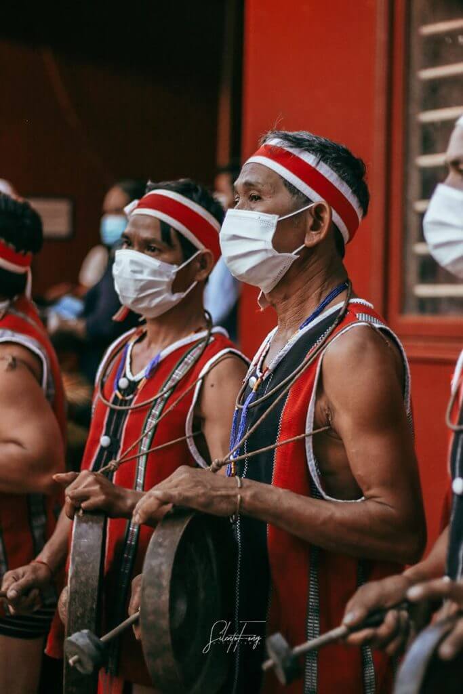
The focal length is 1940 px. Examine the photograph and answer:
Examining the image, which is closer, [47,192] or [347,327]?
[347,327]

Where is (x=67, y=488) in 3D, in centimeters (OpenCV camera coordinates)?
(-46, 40, 542)

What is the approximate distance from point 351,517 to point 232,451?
597 millimetres

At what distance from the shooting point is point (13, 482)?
664 centimetres

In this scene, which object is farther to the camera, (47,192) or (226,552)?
(47,192)

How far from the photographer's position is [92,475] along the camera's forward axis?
5387mm

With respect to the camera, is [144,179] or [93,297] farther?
[144,179]

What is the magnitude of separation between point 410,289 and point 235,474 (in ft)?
11.5

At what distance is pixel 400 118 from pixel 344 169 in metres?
3.32

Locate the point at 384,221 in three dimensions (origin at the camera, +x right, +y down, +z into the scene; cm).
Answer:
(68, -56, 858)

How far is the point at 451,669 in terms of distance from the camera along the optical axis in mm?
3471

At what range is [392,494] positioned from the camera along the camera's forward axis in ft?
15.0

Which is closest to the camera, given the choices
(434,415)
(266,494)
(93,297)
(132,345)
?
(266,494)

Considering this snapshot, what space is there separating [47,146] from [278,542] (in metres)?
16.0

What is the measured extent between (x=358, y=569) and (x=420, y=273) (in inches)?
148

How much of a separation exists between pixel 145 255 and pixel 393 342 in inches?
66.4

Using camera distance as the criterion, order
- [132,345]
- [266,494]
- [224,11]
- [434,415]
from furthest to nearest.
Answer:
[224,11], [434,415], [132,345], [266,494]

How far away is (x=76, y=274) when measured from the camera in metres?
21.0

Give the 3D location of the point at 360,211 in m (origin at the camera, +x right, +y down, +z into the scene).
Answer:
(0.36, -0.38, 5.41)

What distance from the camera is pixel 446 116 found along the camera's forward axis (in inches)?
330

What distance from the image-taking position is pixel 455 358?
7871 mm

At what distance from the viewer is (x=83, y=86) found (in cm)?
2070

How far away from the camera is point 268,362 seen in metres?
5.39
